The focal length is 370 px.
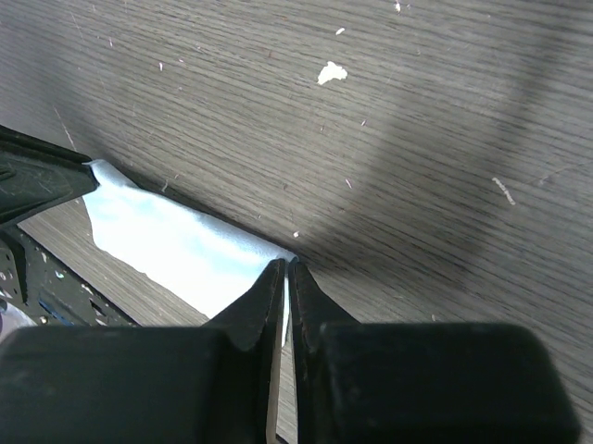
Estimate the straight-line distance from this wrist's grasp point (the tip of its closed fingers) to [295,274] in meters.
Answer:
0.018

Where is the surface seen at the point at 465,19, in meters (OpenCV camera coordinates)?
(0.046, -0.055, 0.096)

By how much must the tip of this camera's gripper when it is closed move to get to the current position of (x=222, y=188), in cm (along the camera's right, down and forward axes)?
(-2.9, -3.5, 1.4)

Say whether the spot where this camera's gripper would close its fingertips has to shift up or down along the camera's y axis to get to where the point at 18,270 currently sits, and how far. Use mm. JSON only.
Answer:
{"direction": "down", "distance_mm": 22}

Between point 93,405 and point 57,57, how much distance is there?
227 millimetres

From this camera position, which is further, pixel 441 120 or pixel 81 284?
pixel 81 284

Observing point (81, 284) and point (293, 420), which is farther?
point (81, 284)

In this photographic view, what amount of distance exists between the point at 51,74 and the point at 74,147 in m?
0.041

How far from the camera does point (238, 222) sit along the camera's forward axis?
166 millimetres

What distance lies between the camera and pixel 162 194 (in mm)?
188

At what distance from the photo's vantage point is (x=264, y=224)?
0.517 feet

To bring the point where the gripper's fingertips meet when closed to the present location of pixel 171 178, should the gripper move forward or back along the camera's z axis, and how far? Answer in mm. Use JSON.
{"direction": "forward", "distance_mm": 30}

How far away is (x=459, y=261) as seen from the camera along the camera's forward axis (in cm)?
11.8

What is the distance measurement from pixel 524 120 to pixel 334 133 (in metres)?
0.056

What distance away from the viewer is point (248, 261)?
16.2 cm

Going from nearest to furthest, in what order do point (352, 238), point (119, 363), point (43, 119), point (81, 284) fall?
1. point (119, 363)
2. point (352, 238)
3. point (43, 119)
4. point (81, 284)

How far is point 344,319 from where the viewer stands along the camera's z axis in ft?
0.283

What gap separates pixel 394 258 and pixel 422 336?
0.326 feet

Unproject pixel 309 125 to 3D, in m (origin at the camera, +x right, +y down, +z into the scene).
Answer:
(0.006, -0.036, 0.130)

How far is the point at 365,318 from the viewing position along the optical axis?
0.085m

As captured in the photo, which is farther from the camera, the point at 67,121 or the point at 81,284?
the point at 81,284

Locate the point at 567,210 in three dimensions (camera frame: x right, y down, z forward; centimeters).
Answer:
(7.5, -0.4, 9.8)

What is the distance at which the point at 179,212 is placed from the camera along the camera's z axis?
0.575 feet

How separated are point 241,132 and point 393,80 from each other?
0.064 meters

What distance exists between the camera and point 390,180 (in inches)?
4.78

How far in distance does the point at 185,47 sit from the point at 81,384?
148 mm

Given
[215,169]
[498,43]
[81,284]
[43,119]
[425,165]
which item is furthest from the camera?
[81,284]
